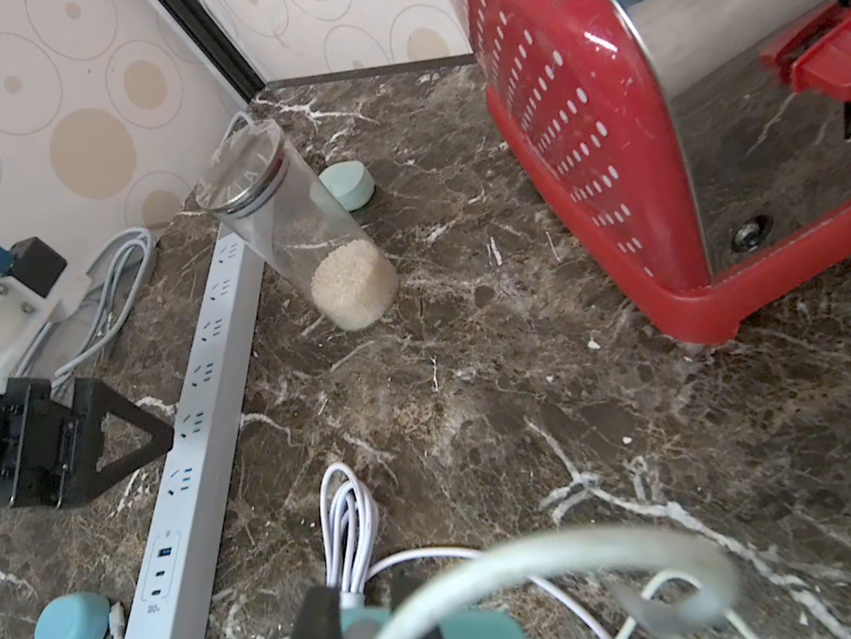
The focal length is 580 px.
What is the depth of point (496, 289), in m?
0.404
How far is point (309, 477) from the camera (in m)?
0.409
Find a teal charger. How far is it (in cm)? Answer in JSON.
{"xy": [481, 635], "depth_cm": 9.3}
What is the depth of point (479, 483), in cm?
33.8
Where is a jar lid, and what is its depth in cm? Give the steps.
Location: (243, 167)
Opposite edges: (206, 210), (277, 126)
Size in the image = √((277 - 206)² + (210 - 126)²) = 110 px
Physical size ≈ 6.6 cm
Distance = focal length · physical size / size in the image = 580 · 6.6 / 110 = 34.8 cm
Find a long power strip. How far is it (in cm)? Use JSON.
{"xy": [186, 533], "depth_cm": 40.3}
